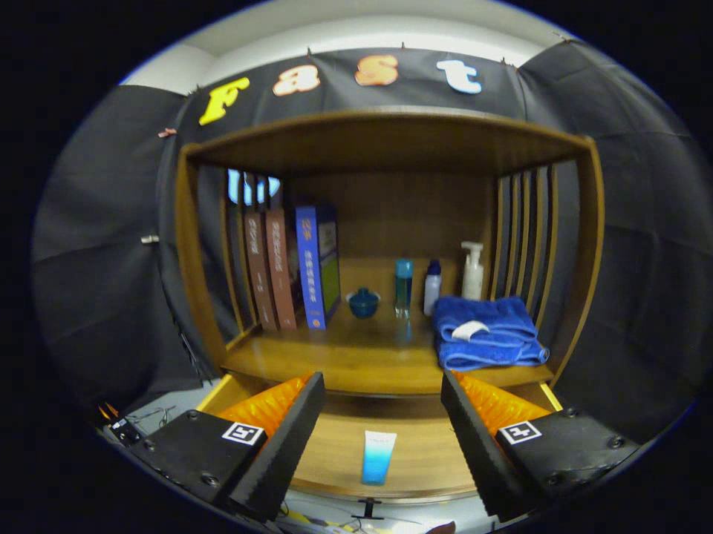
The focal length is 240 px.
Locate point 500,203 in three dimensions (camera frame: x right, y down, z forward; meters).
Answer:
(0.336, -0.179, 0.486)

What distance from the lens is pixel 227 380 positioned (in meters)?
0.305

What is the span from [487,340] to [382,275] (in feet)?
1.109

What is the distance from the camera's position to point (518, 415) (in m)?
0.065

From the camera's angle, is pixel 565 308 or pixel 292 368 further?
pixel 292 368

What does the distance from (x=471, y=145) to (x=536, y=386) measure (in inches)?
16.43

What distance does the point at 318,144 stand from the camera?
0.306 meters

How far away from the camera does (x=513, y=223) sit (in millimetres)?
416

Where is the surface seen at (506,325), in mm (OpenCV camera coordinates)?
(223, 100, 306)

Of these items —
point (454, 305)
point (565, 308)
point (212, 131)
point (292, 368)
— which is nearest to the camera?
point (565, 308)

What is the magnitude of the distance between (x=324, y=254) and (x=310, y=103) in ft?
2.867

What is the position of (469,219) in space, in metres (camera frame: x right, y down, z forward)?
(0.268, -0.134, 0.534)

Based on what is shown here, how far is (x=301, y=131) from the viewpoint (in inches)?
9.66

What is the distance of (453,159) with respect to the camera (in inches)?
14.57

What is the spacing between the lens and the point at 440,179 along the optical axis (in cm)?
52.2

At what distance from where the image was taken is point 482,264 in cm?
54.1

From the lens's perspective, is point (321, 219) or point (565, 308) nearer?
point (565, 308)

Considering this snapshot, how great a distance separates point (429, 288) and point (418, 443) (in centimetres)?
35.0

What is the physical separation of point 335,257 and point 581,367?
984 millimetres

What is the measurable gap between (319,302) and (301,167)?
30.9 cm

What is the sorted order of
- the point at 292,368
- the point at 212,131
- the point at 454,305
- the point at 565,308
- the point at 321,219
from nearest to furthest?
1. the point at 565,308
2. the point at 292,368
3. the point at 454,305
4. the point at 321,219
5. the point at 212,131

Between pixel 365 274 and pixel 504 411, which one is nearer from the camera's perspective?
pixel 504 411

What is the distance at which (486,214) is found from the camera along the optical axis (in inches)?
20.61
